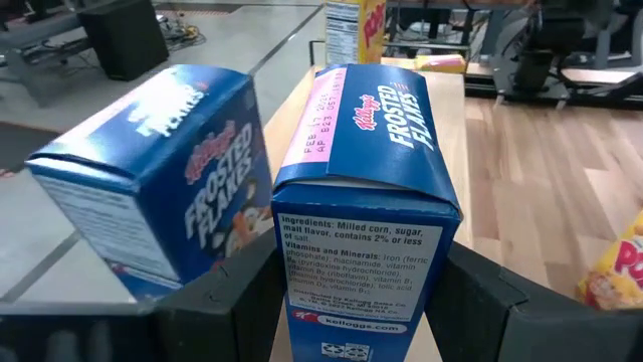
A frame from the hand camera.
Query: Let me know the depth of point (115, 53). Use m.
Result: approximately 2.755 m
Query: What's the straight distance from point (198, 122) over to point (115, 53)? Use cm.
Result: approximately 335.0 cm
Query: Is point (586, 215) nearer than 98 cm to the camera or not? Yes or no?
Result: yes
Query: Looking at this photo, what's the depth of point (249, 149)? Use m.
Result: approximately 0.145 m
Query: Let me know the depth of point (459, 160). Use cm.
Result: approximately 27.9 cm
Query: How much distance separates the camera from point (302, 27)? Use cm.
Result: approximately 401.2 cm
